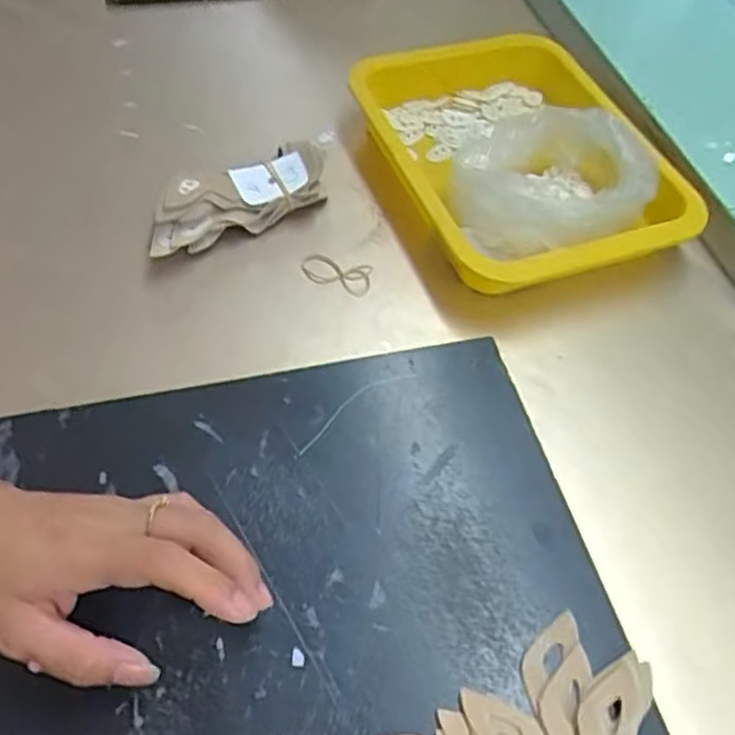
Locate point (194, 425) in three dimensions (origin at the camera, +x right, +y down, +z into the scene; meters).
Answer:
(-0.097, 0.032, 0.393)

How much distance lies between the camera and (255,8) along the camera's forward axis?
2.267 ft

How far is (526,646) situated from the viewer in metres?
0.34

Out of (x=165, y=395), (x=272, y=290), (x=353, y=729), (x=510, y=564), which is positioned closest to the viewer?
(x=353, y=729)

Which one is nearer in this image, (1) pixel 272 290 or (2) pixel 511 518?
(2) pixel 511 518

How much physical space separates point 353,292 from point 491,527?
19.2cm

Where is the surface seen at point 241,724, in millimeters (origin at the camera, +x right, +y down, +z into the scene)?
(-56, 157, 310)

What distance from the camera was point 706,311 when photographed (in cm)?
48.4

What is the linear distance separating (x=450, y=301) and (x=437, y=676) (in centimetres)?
30.3

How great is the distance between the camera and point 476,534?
0.37m

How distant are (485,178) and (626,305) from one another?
0.13m

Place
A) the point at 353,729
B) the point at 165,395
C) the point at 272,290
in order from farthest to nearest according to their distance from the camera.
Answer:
the point at 272,290 > the point at 165,395 > the point at 353,729

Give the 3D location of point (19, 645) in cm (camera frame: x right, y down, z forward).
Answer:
(-14.0, 11.2, 28.2)

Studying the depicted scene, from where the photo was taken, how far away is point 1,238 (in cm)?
48.3

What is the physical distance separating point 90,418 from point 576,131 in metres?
0.39

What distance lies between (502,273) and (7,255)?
0.33m

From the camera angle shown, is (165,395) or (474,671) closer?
(474,671)

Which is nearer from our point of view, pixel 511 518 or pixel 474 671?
pixel 474 671

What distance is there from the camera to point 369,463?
1.270 feet

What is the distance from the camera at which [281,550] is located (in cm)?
35.6

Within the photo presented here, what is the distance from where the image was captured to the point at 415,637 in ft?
1.11

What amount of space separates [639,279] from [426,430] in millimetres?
215

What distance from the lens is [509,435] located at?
40.5 centimetres
